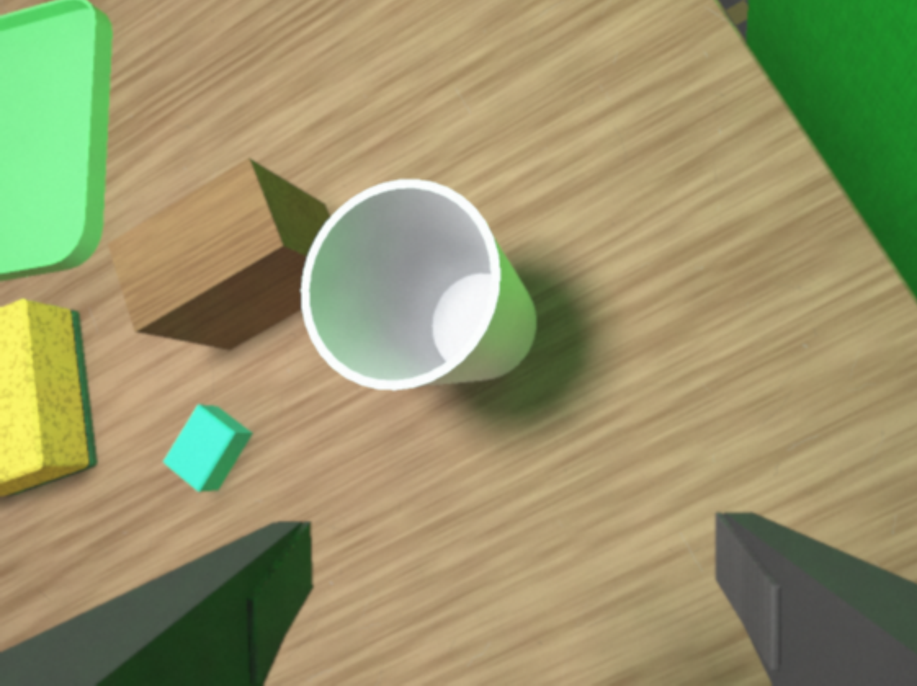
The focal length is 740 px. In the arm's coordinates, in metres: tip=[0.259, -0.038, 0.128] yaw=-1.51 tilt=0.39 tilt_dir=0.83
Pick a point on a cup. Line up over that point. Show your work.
Cup: at (414, 291)
Going straight down, the gripper lands at: (630, 494)
Offset right in the picture ≈ -0.101 m
Offset up in the picture ≈ 0.102 m
Picture right, in the arm's axes = (cos(yaw), sin(yaw)) = (cos(-1.51), sin(-1.51)) = (0.061, -0.998)
Picture up, in the arm's axes = (-sin(yaw), cos(yaw)) = (0.998, 0.061)
Move = offset right * picture right + offset up * picture up = -0.101 * (0.061, -0.998) + 0.102 * (0.998, 0.061) = (0.096, 0.107) m
Target = tip + move = (0.259, -0.038) + (0.096, 0.107) = (0.355, 0.069) m
Distance to move = sqrt(0.096^2 + 0.107^2) = 0.144 m
Lined up already (within 0.02 m)? 0.144 >= 0.02, so no
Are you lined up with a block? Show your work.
Block: at (221, 258)
Going straight down, the gripper lands at: (630, 494)
Offset right in the picture ≈ -0.183 m
Offset up in the picture ≈ 0.116 m
Picture right, in the arm's axes = (cos(yaw), sin(yaw)) = (cos(-1.51), sin(-1.51)) = (0.061, -0.998)
Picture up, in the arm's axes = (-sin(yaw), cos(yaw)) = (0.998, 0.061)
Move = offset right * picture right + offset up * picture up = -0.183 * (0.061, -0.998) + 0.116 * (0.998, 0.061) = (0.105, 0.190) m
Target = tip + move = (0.259, -0.038) + (0.105, 0.190) = (0.364, 0.152) m
Distance to move = sqrt(0.105^2 + 0.190^2) = 0.217 m
Lined up (within 0.02 m)? 0.217 >= 0.02, so no
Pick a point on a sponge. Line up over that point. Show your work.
Sponge: at (43, 397)
Going straight down, the gripper lands at: (630, 494)
Offset right in the picture ≈ -0.325 m
Offset up in the picture ≈ 0.057 m
Picture right, in the arm's axes = (cos(yaw), sin(yaw)) = (cos(-1.51), sin(-1.51)) = (0.061, -0.998)
Picture up, in the arm's axes = (-sin(yaw), cos(yaw)) = (0.998, 0.061)
Move = offset right * picture right + offset up * picture up = -0.325 * (0.061, -0.998) + 0.057 * (0.998, 0.061) = (0.037, 0.328) m
Target = tip + move = (0.259, -0.038) + (0.037, 0.328) = (0.296, 0.290) m
Distance to move = sqrt(0.037^2 + 0.328^2) = 0.330 m
Lined up already (within 0.02 m)? 0.330 >= 0.02, so no
